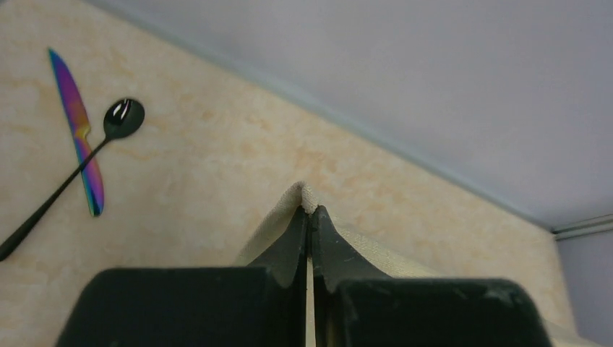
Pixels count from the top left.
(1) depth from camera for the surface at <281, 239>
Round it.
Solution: 4 inches
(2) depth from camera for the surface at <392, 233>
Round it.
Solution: 20 inches
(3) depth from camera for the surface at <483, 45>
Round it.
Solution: 16 inches
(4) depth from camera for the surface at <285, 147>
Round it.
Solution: 19 inches
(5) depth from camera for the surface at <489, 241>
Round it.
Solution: 25 inches
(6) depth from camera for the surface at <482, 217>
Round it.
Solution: 26 inches
